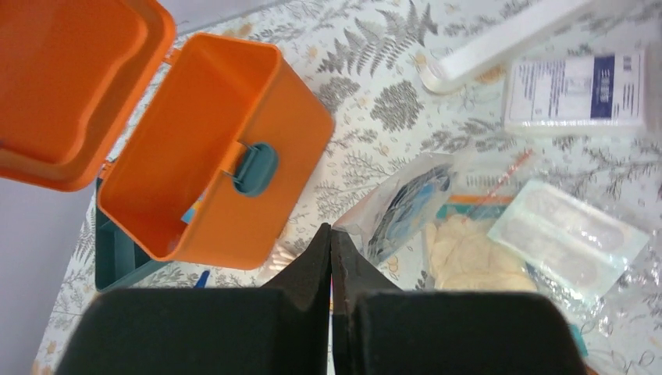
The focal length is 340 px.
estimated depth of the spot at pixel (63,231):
0.593 metres
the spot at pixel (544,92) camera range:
0.286 metres
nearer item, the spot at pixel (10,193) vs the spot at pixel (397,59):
The spot at pixel (397,59)
